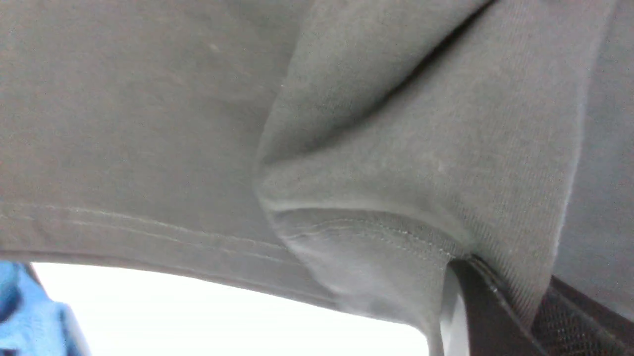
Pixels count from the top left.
* **d(pixel (208, 228), the cuff located at (376, 238)) (cm):** 8.8
* **measured depth of the cuff located at (376, 238) (cm):** 15.2
* **nearer item, pixel (524, 140) vs pixel (311, 38):** pixel (524, 140)
* **camera-to-pixel (79, 241) distance (cm):** 21.3
* **pixel (208, 228) observed depth (cm):** 20.5
